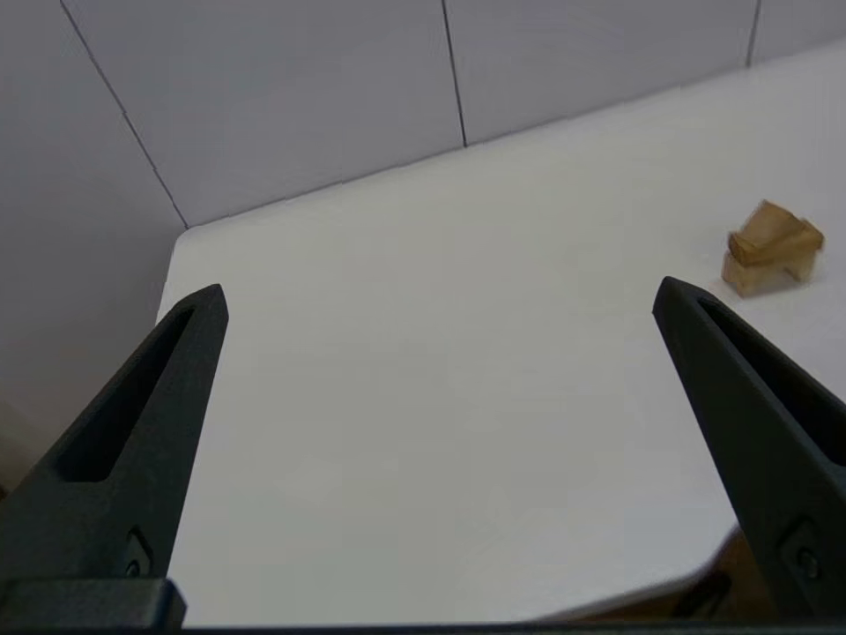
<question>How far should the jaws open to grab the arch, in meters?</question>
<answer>0.077 m.</answer>
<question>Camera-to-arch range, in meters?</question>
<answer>0.460 m.</answer>
